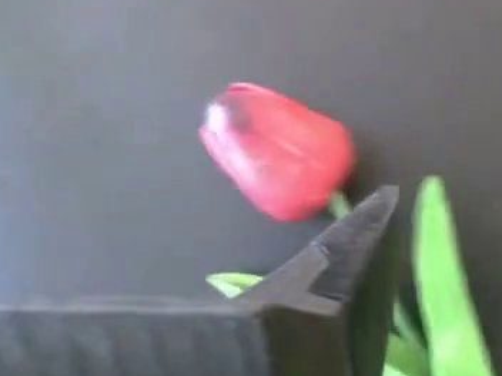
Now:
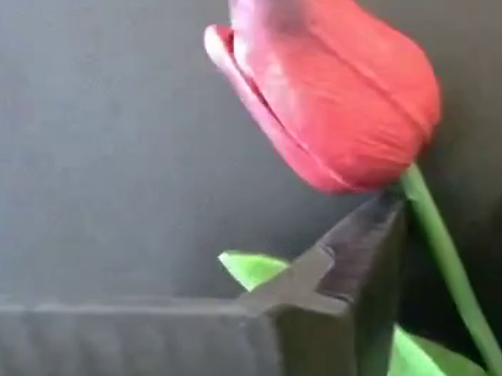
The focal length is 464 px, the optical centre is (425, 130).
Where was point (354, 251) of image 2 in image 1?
on the gripper
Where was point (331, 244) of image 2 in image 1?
on the gripper
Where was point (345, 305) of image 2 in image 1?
on the gripper
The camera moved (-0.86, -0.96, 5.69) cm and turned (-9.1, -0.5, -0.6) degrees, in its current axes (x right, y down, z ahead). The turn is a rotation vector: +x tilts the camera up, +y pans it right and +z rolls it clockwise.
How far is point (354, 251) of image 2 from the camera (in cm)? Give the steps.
Match in image 1: it moves with the camera, so can't triangulate
Depth by eye ≈ 7.2 cm
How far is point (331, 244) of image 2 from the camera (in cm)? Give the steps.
Match in image 1: it moves with the camera, so can't triangulate
Depth by eye ≈ 7.5 cm
